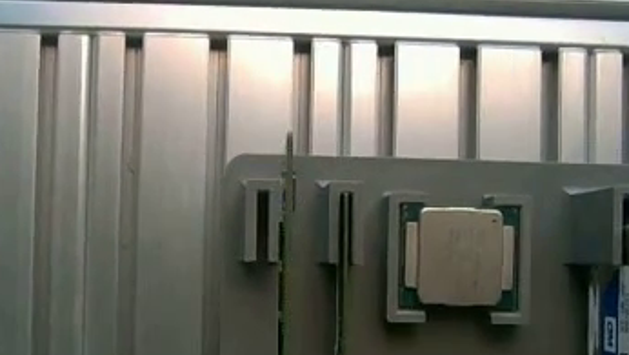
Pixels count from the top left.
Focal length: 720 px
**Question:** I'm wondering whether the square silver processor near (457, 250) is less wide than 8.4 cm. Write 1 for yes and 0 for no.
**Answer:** 1

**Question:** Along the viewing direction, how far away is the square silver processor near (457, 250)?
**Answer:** Estimated at 31.8 cm.

